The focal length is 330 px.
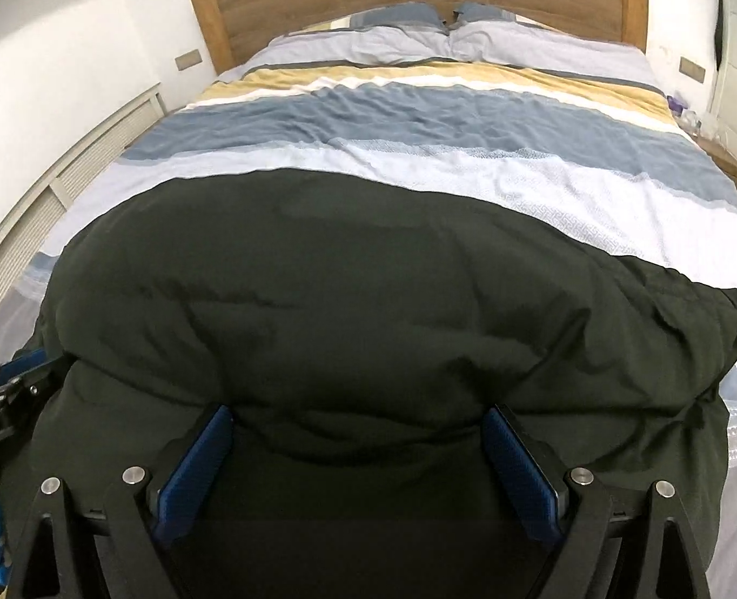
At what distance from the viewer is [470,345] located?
0.113 meters

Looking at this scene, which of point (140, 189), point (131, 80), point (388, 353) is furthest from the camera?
point (131, 80)

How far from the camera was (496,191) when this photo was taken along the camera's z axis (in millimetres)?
369

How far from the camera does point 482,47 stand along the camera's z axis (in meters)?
0.720

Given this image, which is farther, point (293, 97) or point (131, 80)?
point (131, 80)

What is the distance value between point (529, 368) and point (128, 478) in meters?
0.136

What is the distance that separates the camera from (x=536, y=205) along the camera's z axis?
343mm

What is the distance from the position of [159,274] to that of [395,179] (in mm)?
341

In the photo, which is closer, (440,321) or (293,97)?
(440,321)

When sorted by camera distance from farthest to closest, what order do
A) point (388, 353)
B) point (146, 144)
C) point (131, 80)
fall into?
point (131, 80) → point (146, 144) → point (388, 353)

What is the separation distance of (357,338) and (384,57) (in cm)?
102.6

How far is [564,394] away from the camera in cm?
11.3

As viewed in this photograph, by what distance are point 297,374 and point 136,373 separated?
0.264 ft

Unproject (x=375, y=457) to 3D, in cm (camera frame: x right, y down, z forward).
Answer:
(0.3, 5.5, 10.7)

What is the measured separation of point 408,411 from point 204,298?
8.9 cm

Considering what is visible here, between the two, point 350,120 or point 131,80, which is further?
point 131,80

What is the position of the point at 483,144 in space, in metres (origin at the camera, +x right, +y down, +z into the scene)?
(0.173, -0.233, 0.442)

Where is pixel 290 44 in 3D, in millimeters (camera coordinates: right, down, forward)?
(-269, -916, 911)

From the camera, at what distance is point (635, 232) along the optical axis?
0.981ft

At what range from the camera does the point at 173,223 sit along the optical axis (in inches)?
5.26

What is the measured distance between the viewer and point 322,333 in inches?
4.42

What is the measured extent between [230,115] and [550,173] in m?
0.750

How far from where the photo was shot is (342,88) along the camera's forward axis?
67.8 cm
